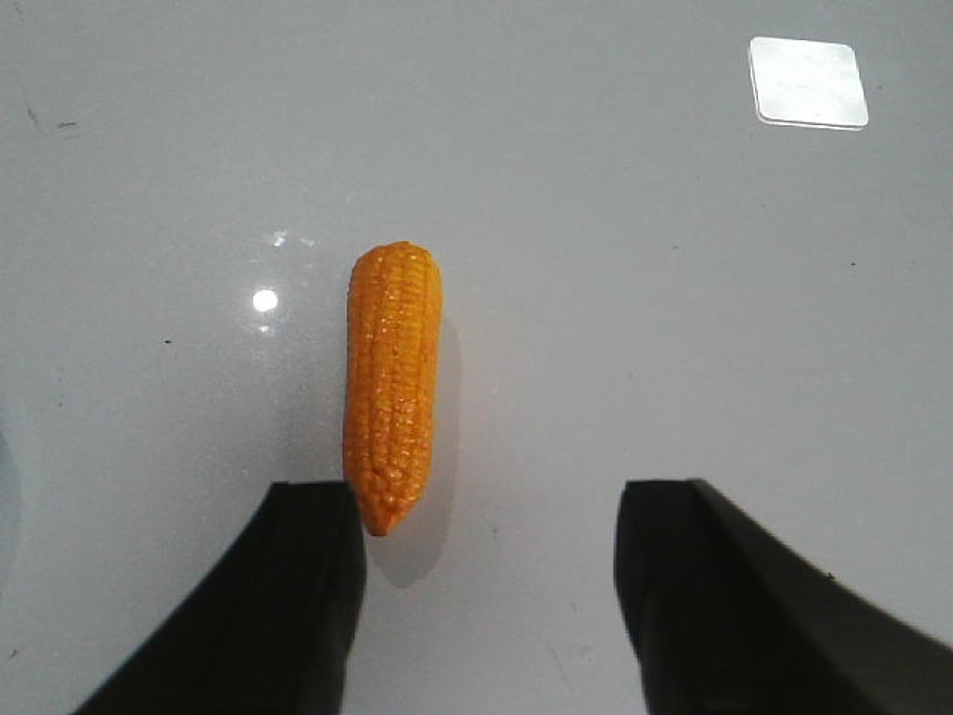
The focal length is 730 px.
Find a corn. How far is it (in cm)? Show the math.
Pixel: (395, 298)
Endpoints: (386, 534), (397, 244)
Size in the image = √((397 − 386)² + (534 − 244)²) = 290 px
Real size ≈ 13.3 cm
Distance = focal length × real size / size in the image = 730 × 13.3 / 290 = 33.5 cm
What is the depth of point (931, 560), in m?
0.34
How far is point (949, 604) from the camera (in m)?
0.33
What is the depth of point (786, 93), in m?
0.47
